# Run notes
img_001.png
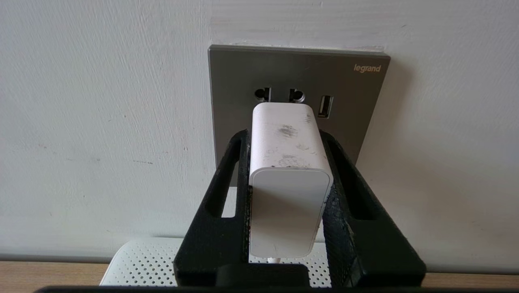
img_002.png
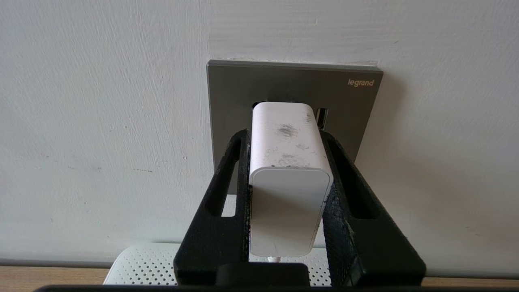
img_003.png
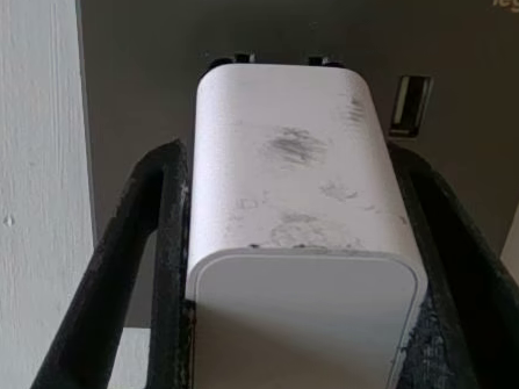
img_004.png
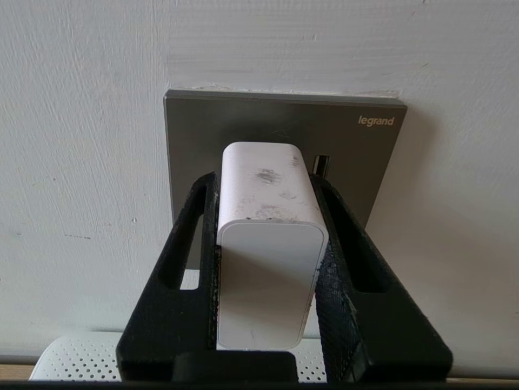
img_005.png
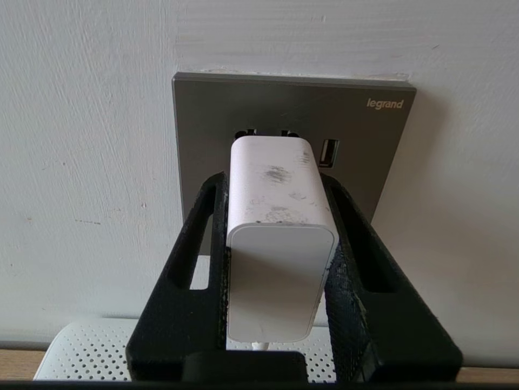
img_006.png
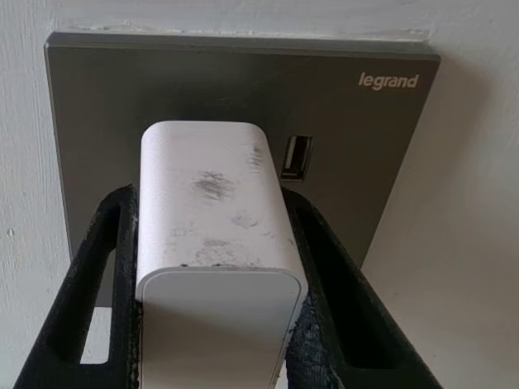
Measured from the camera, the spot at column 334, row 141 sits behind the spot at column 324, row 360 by 48 mm.
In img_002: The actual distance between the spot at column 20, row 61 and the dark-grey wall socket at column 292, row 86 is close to 138 mm.
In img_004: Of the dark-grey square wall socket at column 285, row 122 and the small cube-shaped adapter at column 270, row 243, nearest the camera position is the small cube-shaped adapter.
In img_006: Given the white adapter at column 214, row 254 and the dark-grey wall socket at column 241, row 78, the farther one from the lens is the dark-grey wall socket.
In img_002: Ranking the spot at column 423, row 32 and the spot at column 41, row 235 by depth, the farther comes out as the spot at column 41, row 235.
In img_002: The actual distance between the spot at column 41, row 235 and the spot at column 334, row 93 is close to 256 mm.
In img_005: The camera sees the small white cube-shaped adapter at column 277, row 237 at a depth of 91 mm.
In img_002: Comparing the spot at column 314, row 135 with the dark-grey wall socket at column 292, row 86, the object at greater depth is the dark-grey wall socket at column 292, row 86.
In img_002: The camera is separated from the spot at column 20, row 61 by 132 mm.
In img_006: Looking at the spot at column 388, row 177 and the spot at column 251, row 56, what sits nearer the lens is the spot at column 251, row 56.
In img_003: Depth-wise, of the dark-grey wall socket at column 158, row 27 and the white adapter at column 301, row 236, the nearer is the white adapter.
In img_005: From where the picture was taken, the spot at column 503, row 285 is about 198 mm away.
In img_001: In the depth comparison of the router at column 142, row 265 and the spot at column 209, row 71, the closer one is the spot at column 209, row 71.
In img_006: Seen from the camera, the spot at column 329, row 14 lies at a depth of 120 mm.
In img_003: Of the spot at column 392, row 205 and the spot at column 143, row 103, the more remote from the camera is the spot at column 143, row 103.
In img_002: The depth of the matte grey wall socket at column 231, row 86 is 127 mm.
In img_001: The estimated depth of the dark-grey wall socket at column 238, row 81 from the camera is 125 mm.
